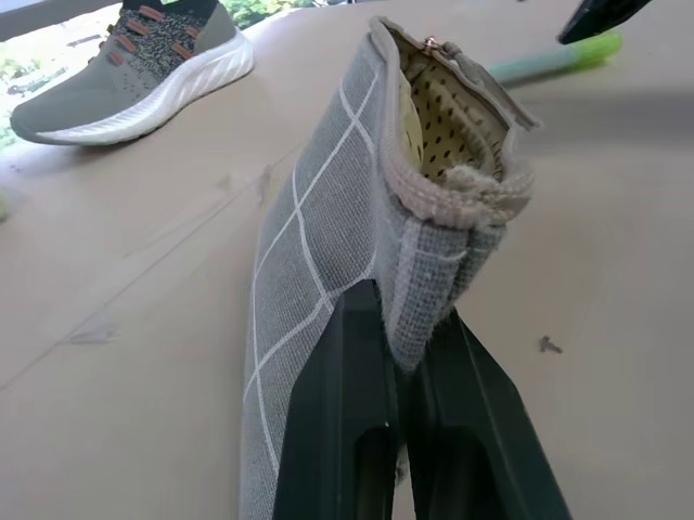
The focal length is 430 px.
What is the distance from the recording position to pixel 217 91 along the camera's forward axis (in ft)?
1.451

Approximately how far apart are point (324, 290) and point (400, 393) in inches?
1.86

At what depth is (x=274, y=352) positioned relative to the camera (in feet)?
0.387

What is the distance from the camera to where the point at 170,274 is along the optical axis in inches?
8.61

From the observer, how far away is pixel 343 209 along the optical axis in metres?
0.120

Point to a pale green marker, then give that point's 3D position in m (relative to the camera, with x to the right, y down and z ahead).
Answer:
(549, 63), at (0.130, -0.128, 0.269)

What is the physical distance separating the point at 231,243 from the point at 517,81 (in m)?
0.208

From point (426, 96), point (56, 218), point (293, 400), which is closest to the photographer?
point (293, 400)

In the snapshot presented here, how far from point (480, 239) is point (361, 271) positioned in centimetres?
4.5

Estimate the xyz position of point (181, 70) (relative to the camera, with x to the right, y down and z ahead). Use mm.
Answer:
(-159, -187, 411)

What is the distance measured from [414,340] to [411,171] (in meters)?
0.025

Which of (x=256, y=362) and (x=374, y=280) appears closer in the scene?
(x=374, y=280)

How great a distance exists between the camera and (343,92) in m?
0.132

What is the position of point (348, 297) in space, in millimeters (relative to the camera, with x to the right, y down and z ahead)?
(0, 6, 76)

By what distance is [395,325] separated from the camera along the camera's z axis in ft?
0.213

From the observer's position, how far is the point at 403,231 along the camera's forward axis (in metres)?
0.061

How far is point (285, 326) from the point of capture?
120 millimetres

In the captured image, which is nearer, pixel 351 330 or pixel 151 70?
pixel 351 330
